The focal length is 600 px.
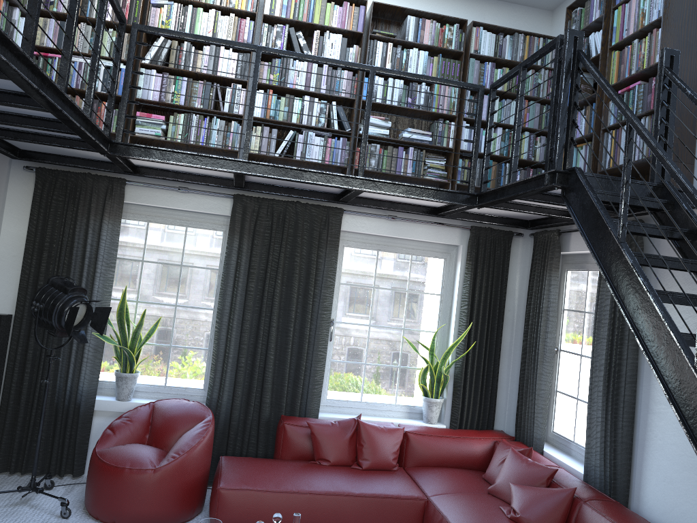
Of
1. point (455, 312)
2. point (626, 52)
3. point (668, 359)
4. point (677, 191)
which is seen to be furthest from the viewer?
point (455, 312)

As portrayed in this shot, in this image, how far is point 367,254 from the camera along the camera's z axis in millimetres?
5444

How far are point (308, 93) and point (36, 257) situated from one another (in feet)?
8.26

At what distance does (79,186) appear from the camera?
15.7 feet

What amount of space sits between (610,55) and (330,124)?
7.12ft

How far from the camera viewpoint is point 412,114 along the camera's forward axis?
17.4ft

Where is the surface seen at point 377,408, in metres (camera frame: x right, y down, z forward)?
(0.26, 1.52, 5.36)

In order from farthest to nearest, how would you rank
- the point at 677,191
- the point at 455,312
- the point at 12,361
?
the point at 455,312
the point at 12,361
the point at 677,191

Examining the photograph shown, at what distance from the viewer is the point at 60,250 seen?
475 cm

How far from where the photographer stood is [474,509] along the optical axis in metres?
3.93

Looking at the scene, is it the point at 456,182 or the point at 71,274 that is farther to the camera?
the point at 456,182

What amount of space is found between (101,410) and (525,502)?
3.26m

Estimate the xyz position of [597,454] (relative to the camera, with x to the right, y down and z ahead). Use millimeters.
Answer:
(1677, 1460, 4055)

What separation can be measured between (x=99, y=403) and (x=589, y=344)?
390 cm

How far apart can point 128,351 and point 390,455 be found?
7.22 ft

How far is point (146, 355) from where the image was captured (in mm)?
5064

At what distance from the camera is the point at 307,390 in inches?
199

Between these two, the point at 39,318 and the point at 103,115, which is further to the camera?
the point at 103,115

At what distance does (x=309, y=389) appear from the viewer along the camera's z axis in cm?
502

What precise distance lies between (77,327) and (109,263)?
0.79 meters

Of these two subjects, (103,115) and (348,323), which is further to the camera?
(348,323)

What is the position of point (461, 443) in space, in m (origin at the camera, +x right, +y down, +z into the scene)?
(0.93, 1.69, 4.94)

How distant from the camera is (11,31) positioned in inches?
152
